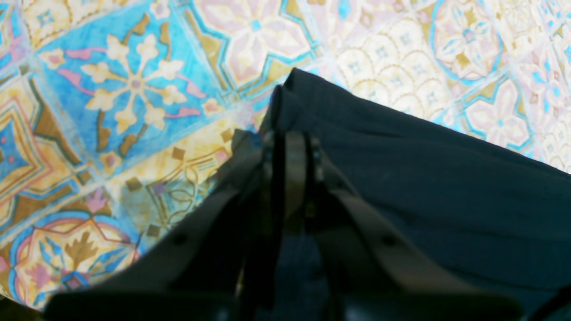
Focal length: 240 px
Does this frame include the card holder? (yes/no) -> no
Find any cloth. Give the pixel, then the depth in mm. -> (424, 178), 195 mm
